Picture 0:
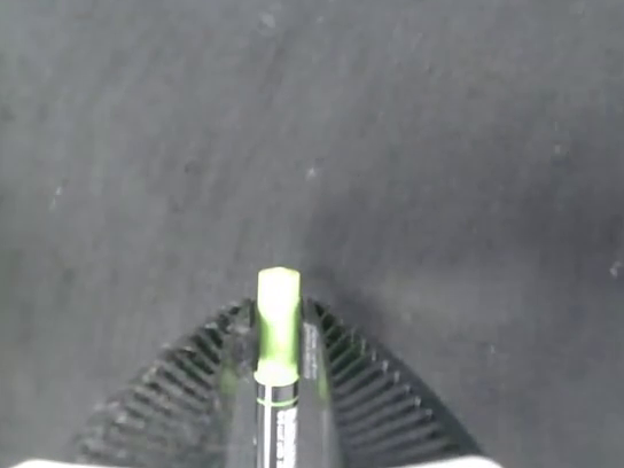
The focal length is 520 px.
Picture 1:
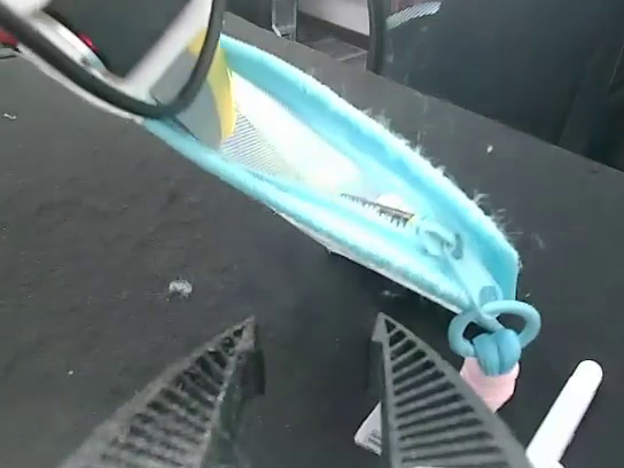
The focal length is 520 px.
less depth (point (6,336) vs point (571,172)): point (6,336)
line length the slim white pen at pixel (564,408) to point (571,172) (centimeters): 21.4
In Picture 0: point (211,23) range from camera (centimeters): 10.8
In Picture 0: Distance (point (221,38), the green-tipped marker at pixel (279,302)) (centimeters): 6.1
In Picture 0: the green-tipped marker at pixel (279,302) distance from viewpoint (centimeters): 12.7
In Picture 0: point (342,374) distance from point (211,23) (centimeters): 7.6
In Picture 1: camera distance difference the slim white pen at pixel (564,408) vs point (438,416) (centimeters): 15.1
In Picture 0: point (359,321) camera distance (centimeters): 14.4
